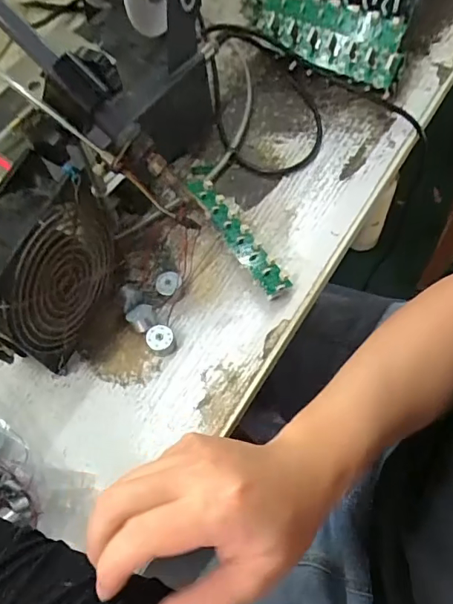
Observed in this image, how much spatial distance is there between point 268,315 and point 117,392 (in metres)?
0.145

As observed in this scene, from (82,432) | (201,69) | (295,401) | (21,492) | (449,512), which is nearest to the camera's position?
(449,512)

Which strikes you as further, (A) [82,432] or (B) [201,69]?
(B) [201,69]

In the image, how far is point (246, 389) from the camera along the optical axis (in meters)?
0.396

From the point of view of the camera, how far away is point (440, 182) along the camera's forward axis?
1343 millimetres

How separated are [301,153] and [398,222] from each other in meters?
0.953

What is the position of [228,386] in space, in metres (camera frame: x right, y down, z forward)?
(0.003, 0.078, 0.399)

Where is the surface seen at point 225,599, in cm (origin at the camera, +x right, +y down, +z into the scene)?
(-0.1, 14.6, 20.4)

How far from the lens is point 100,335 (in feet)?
1.412

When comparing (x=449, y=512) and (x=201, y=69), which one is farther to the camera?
(x=201, y=69)

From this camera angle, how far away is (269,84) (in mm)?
545

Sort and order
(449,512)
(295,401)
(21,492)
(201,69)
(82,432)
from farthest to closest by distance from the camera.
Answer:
(295,401), (201,69), (82,432), (21,492), (449,512)

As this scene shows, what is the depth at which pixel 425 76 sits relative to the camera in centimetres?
53.2

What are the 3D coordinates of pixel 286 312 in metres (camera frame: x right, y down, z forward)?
(0.054, 0.018, 0.426)

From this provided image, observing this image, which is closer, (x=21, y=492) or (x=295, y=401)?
(x=21, y=492)

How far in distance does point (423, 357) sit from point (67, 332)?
0.277 meters

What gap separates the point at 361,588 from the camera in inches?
14.22

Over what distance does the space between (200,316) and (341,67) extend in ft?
0.881

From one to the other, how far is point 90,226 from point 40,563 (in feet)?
0.815

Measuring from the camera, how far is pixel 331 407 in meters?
0.302

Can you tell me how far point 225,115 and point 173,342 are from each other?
0.803 ft

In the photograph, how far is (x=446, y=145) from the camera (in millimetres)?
1270

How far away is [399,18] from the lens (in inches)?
19.76
